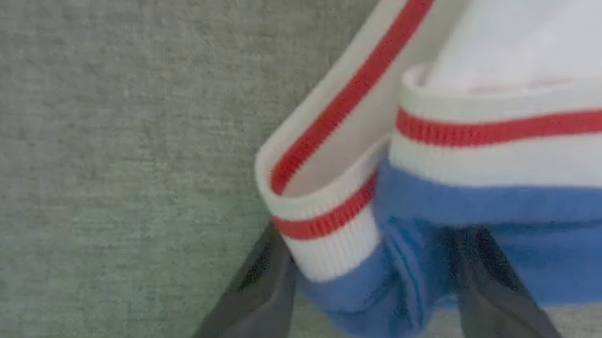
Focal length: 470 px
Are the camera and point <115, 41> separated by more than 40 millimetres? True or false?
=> true
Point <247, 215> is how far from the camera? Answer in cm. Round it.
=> 9 centimetres
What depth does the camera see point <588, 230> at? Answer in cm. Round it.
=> 8 centimetres
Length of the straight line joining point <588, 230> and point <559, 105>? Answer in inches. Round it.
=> 1 inch
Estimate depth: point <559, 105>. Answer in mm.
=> 75 millimetres
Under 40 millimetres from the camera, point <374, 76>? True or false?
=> false
